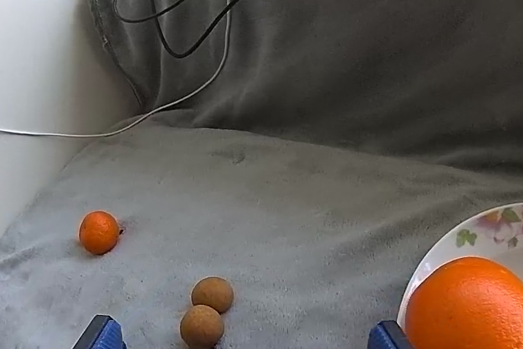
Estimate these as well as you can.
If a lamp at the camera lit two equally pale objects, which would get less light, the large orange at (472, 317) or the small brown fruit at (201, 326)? the small brown fruit
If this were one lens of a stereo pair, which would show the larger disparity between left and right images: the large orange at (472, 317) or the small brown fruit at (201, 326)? the large orange
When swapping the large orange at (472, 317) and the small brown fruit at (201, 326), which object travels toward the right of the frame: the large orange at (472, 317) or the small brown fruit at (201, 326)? the small brown fruit
